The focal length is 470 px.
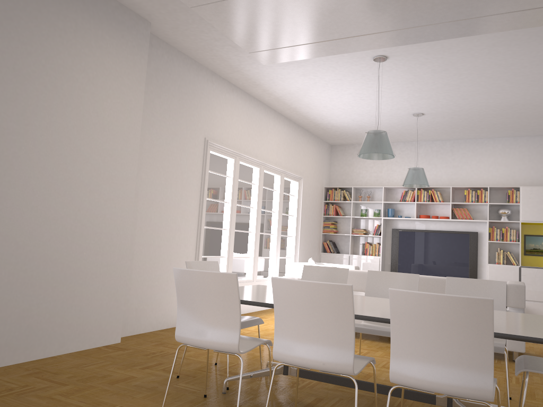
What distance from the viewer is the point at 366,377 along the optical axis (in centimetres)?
414

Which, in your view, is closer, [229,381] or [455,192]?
[229,381]

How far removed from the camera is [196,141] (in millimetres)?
6343

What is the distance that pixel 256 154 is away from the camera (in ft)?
25.5

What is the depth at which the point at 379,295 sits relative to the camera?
14.2ft

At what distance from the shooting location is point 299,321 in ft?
8.47

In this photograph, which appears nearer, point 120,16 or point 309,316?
point 309,316

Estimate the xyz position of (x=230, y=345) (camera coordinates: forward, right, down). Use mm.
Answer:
(2783, -240, 898)

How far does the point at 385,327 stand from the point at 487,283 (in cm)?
95

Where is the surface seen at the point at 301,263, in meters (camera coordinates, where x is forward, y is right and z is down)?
(7.96, 0.51, 1.18)

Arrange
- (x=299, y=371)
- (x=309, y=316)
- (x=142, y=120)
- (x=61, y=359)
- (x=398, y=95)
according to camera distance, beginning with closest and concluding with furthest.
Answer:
(x=309, y=316), (x=299, y=371), (x=61, y=359), (x=142, y=120), (x=398, y=95)

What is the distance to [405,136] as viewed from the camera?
970 cm

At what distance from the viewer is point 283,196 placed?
882cm

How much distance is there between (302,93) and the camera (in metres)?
7.38

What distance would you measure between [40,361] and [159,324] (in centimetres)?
182

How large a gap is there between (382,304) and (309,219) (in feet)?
20.9

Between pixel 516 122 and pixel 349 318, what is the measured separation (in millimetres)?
7149

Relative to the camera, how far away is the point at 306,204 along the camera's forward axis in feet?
31.7

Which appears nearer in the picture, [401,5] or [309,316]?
[309,316]

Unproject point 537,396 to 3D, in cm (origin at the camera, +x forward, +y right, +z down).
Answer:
(390, 221, 168)

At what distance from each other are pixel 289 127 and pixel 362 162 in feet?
7.93

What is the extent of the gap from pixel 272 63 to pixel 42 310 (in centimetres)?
403

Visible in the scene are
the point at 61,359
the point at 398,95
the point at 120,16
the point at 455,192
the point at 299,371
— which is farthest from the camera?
the point at 455,192
